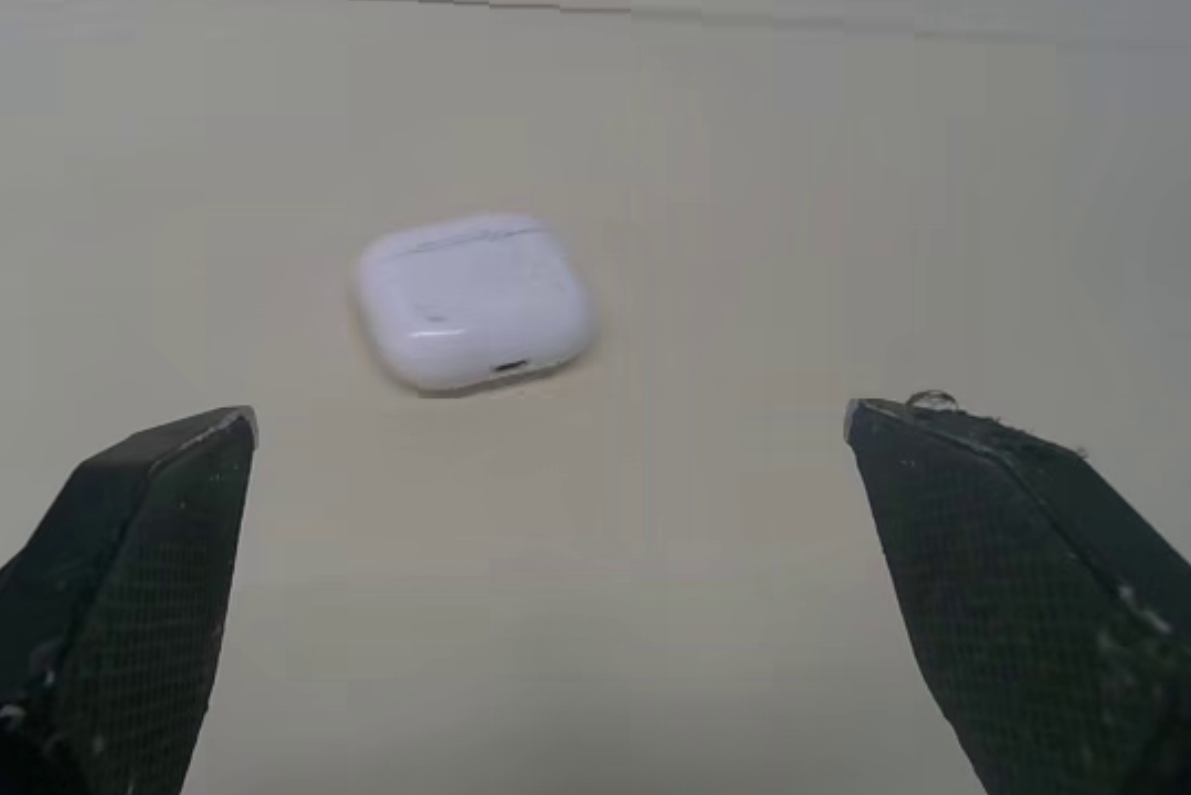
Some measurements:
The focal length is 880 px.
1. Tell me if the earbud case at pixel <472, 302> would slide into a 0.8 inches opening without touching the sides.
no
